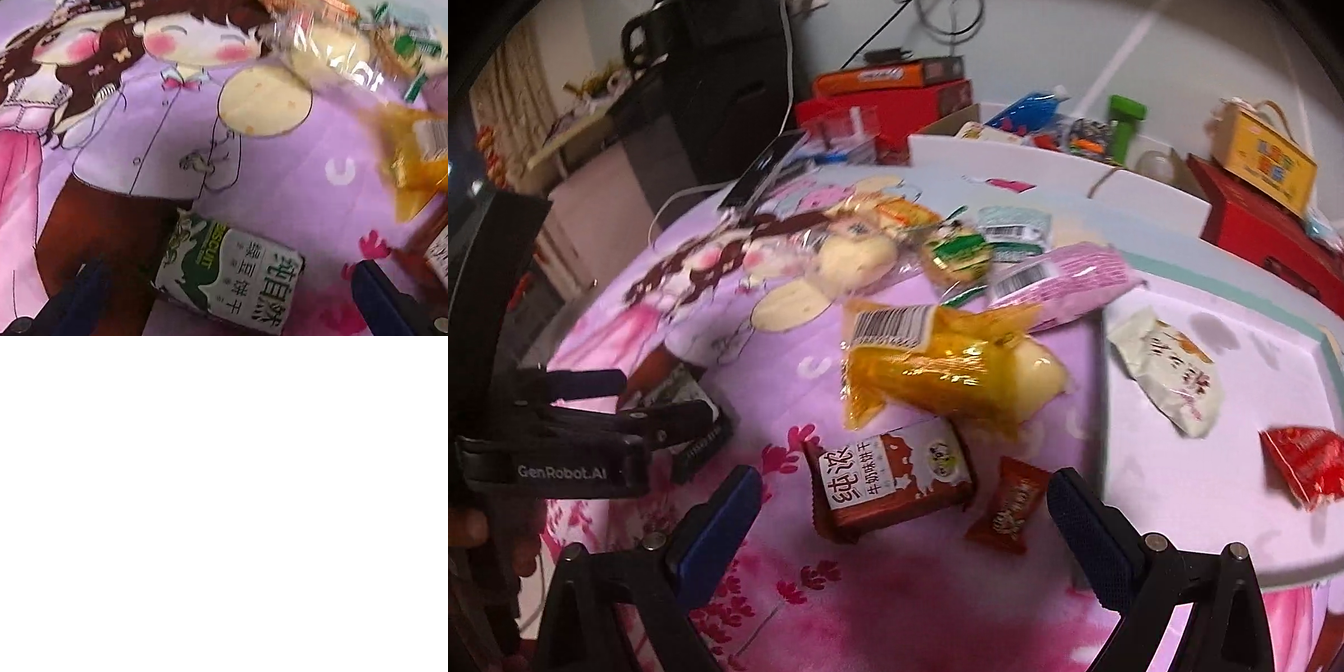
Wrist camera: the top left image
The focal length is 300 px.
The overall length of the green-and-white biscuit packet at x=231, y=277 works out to 60 mm.
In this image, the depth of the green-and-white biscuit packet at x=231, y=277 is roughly 123 mm.
